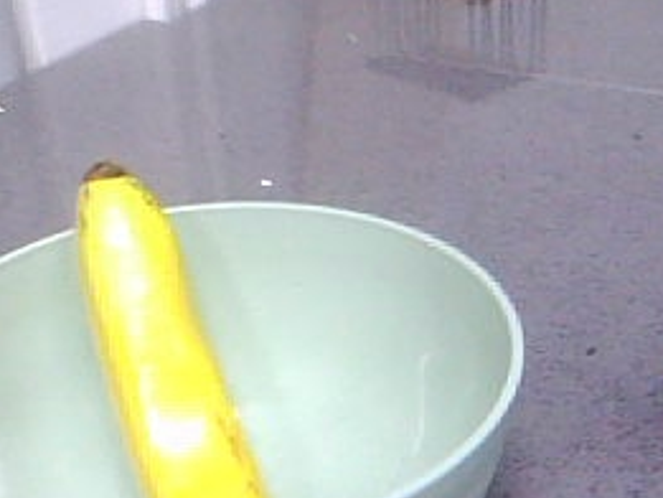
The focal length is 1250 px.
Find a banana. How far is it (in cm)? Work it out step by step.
Pixel: (199, 478)
Endpoints: (106, 374), (207, 338)
Size in pixels = √((207 − 106)² + (374 − 338)²) = 107 px
Real size ≈ 3.5 cm
Distance from the camera = focal length × real size / size in pixels = 1250 × 3.5 / 107 = 40.9 cm
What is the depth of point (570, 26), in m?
0.881
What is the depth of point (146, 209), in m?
0.433
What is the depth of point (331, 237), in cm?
45.1
